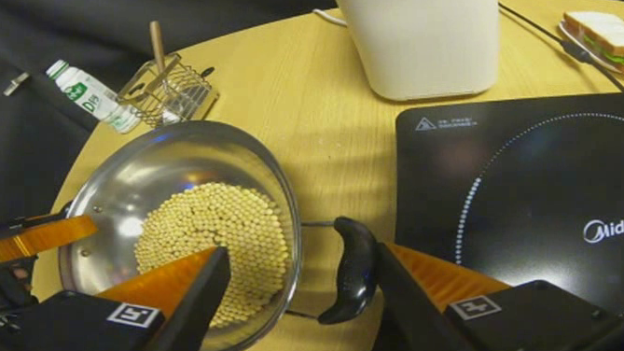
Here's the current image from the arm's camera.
[request] Please report the distance between the lens and the pot at <143, 180>. Roughly is fine.
[reply] Depth: 27cm.
[request] From where this photo was taken, how far away is the surface at <476, 20>? Roughly is fine.
[reply] 14cm, roughly.
[request] Along the viewing direction, how far away is the white toaster at <416, 19>? Roughly is fine.
[reply] 16cm, roughly.
